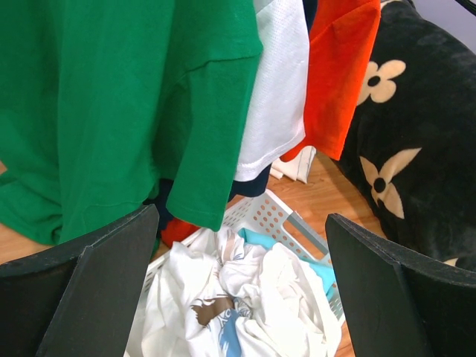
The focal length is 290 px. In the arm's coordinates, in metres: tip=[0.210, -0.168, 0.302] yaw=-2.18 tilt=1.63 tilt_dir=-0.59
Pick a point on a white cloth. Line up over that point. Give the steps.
White cloth: at (275, 122)
Going straight down, the gripper lands at: (171, 338)
Error right in the picture ~ 0.029 m
Error up in the picture ~ 0.107 m
Picture right, in the arm's axes = (cos(yaw), sin(yaw)) = (cos(-2.18), sin(-2.18)) = (-0.572, -0.820)
Picture up, in the arm's axes = (-sin(yaw), cos(yaw)) = (0.820, -0.572)
Move = error right * picture right + error up * picture up = 0.029 * (-0.572, -0.820) + 0.107 * (0.820, -0.572) = (0.071, -0.085) m
New position = tip + move = (0.210, -0.168) + (0.071, -0.085) = (0.281, -0.253) m
Distance to move = sqrt(0.071**2 + (-0.085)**2) = 0.111 m
Lined up to begin with (within 0.02 m)? 0.111 >= 0.02, so no
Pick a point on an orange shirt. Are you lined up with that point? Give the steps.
Orange shirt: at (343, 35)
Going straight down, the gripper lands at: (171, 338)
Error right in the picture ~ 0.067 m
Error up in the picture ~ 0.166 m
Picture right, in the arm's axes = (cos(yaw), sin(yaw)) = (cos(-2.18), sin(-2.18)) = (-0.572, -0.820)
Picture up, in the arm's axes = (-sin(yaw), cos(yaw)) = (0.820, -0.572)
Move = error right * picture right + error up * picture up = 0.067 * (-0.572, -0.820) + 0.166 * (0.820, -0.572) = (0.098, -0.150) m
New position = tip + move = (0.210, -0.168) + (0.098, -0.150) = (0.308, -0.318) m
Distance to move = sqrt(0.098**2 + (-0.150)**2) = 0.179 m
Lined up (within 0.02 m)? 0.179 >= 0.02, so no
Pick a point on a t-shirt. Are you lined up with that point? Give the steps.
T-shirt: at (124, 94)
Going straight down, the gripper lands at: (171, 338)
Error right in the picture ~ -0.089 m
Error up in the picture ~ 0.108 m
Picture right, in the arm's axes = (cos(yaw), sin(yaw)) = (cos(-2.18), sin(-2.18)) = (-0.572, -0.820)
Picture up, in the arm's axes = (-sin(yaw), cos(yaw)) = (0.820, -0.572)
Move = error right * picture right + error up * picture up = -0.089 * (-0.572, -0.820) + 0.108 * (0.820, -0.572) = (0.139, 0.011) m
New position = tip + move = (0.210, -0.168) + (0.139, 0.011) = (0.349, -0.157) m
Distance to move = sqrt(0.139**2 + 0.011**2) = 0.139 m
Lined up (within 0.02 m)? 0.139 >= 0.02, so no
